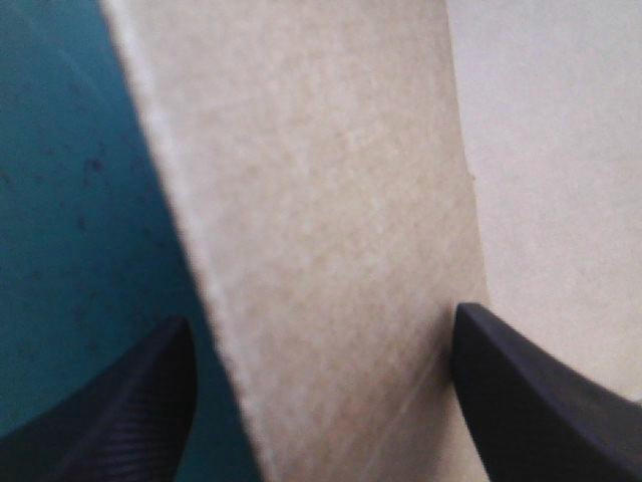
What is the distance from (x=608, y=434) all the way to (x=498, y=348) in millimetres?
28

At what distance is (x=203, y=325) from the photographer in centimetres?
17.6

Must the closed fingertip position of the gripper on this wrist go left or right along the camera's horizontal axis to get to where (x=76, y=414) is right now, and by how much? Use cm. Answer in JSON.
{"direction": "left", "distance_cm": 3.9}

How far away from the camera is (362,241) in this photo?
0.09m

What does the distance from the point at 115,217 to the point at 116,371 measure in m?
0.08

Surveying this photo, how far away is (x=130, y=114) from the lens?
0.16 m

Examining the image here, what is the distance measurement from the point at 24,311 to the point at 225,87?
14.4cm

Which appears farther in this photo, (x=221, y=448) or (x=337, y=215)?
(x=221, y=448)

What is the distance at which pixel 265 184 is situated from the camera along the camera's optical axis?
6.8 centimetres

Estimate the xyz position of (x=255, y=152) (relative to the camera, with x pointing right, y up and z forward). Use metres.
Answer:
(-0.008, 0.009, 0.067)

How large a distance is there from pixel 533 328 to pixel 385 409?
0.382 feet

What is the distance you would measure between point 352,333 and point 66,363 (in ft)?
0.43

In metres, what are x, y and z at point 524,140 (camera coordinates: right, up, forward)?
(0.071, 0.026, 0.173)

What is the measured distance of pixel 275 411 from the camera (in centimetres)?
6.7

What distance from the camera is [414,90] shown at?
0.414 feet

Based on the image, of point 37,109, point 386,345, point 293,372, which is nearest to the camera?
point 293,372

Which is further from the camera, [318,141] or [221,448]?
[221,448]

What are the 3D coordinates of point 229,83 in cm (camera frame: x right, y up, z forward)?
(-1.1, 1.7, 6.3)

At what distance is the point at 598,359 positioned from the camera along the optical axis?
0.642ft

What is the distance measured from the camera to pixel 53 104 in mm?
155

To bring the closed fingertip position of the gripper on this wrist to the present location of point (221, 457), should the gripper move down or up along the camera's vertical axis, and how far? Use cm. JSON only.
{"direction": "down", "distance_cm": 5.9}

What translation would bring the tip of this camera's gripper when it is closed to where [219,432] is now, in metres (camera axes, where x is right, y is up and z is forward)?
(-0.038, -0.049, 0.065)

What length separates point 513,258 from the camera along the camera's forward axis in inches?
7.15

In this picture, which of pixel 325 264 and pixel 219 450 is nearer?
pixel 325 264

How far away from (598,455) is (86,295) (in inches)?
6.12

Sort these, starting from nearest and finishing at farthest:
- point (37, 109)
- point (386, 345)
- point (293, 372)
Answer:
point (293, 372), point (386, 345), point (37, 109)

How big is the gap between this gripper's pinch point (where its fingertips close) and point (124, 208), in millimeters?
86
